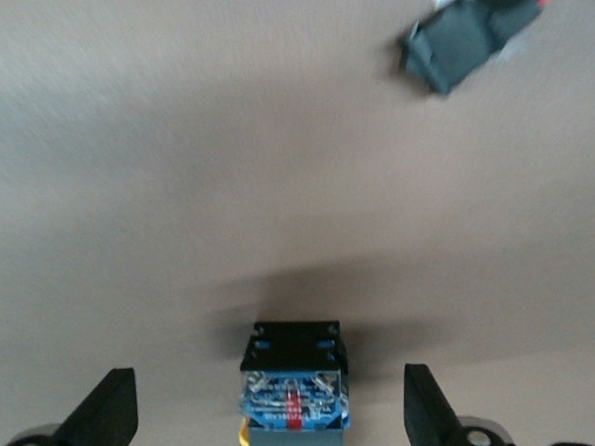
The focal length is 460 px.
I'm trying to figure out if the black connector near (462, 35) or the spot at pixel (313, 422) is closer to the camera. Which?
black connector near (462, 35)
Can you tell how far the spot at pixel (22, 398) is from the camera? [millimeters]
192
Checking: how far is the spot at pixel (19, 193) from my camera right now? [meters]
0.159
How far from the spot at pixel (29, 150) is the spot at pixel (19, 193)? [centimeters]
1.7
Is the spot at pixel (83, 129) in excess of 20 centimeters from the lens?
no
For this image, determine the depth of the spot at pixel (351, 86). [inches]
5.5
